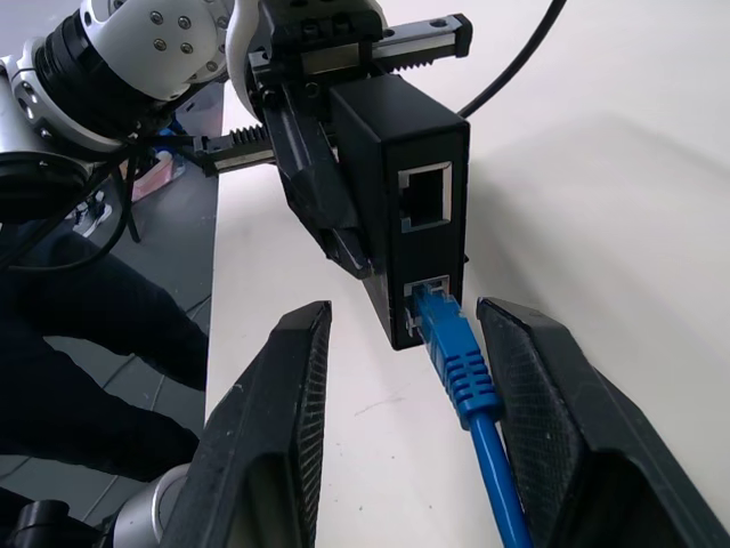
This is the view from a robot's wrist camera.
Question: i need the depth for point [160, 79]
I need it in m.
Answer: ~0.203 meters

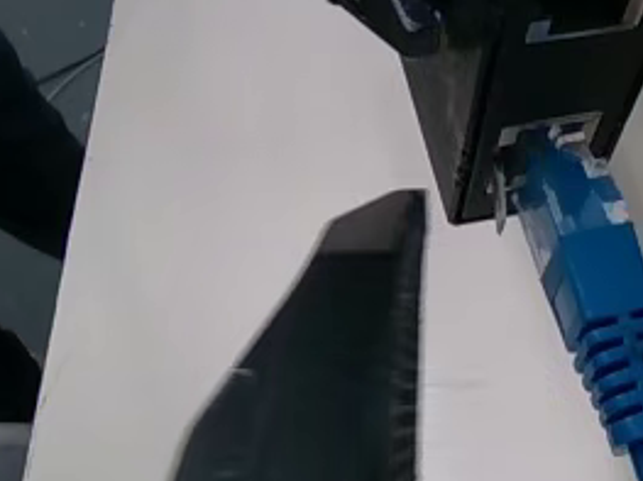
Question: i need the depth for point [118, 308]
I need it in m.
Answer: ~0.235 meters

